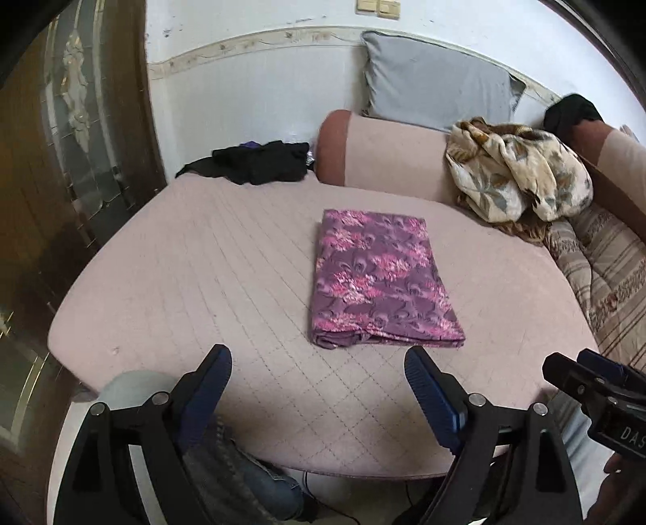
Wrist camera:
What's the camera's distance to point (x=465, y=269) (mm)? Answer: roughly 467 millimeters
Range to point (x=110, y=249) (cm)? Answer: roughly 49.1 centimeters
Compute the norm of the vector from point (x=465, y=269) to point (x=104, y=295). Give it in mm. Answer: roughly 765 millimeters
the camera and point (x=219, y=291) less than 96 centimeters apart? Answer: yep
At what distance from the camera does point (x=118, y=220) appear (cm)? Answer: roughly 84.6 centimeters
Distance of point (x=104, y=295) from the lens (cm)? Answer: roughly 37.5 centimeters
